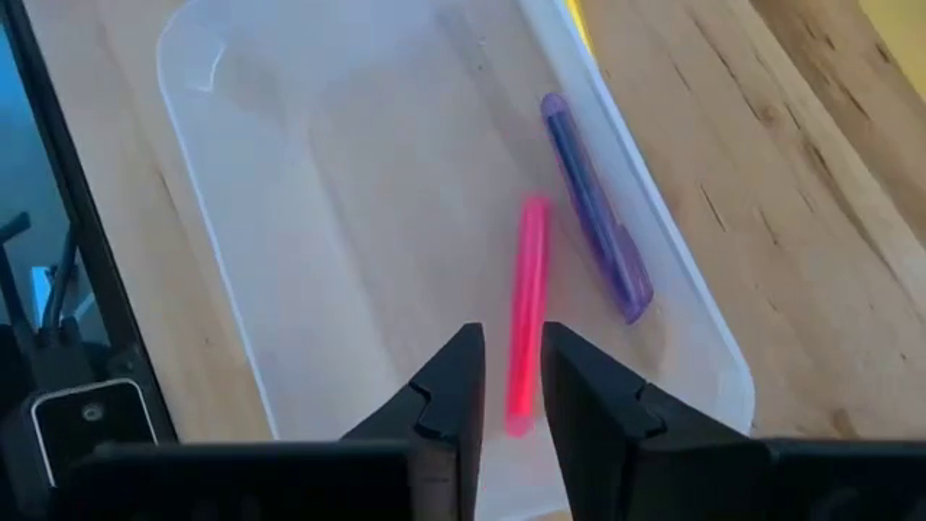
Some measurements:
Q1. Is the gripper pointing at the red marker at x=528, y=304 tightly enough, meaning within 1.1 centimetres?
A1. no

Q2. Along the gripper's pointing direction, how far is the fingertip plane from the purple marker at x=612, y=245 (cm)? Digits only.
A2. 6.6

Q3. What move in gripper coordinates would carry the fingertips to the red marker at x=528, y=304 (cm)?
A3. 1.2 to the right; 2.1 down; 6.5 forward

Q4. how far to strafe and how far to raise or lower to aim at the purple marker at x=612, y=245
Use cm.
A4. 4.1 to the right; 0.2 up

